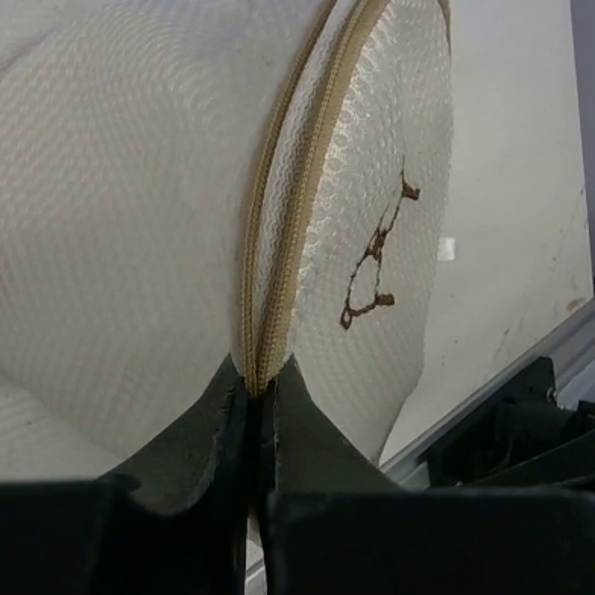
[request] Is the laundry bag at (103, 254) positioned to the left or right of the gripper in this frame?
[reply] left
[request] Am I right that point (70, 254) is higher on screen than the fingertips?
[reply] yes
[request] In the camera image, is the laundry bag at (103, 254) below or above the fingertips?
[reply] above
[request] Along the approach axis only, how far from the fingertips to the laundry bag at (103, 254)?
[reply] 3.5 centimetres
